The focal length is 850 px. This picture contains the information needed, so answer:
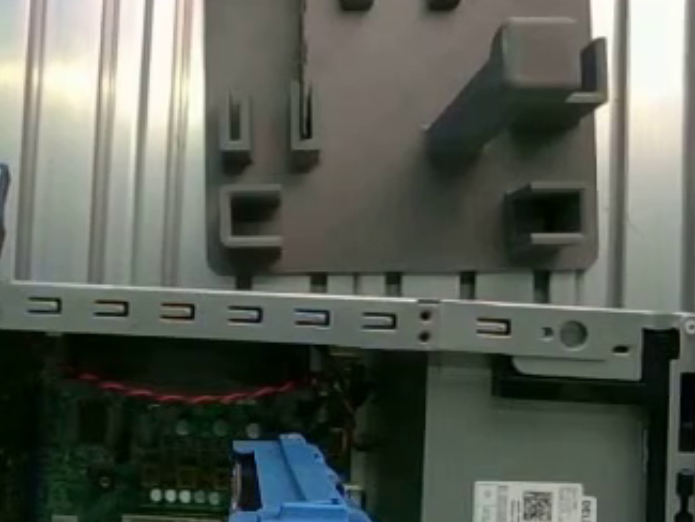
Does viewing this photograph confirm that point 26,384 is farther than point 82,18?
No

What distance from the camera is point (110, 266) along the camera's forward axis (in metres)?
0.439

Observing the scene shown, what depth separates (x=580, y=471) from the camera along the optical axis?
29.7 centimetres

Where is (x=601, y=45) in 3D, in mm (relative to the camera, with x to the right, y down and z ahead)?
(124, -105, 436)

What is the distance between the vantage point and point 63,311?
0.879ft

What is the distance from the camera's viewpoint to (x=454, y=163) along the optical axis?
45.9 cm

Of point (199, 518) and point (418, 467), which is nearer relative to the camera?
point (418, 467)

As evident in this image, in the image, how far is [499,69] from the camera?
12.93 inches

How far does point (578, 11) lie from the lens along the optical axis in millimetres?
477

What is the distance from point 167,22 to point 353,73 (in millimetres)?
104

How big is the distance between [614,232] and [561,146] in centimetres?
5.5

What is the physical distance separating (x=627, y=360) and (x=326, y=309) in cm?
10.1

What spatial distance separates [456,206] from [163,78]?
6.72 inches

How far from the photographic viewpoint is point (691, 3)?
491 millimetres

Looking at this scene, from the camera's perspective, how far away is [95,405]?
1.360 feet

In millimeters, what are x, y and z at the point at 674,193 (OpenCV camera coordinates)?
(175, -36, 479)

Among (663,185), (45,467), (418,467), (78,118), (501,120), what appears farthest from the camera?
(663,185)

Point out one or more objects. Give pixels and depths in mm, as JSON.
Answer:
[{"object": "grey box", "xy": [531, 420], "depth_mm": 298}]
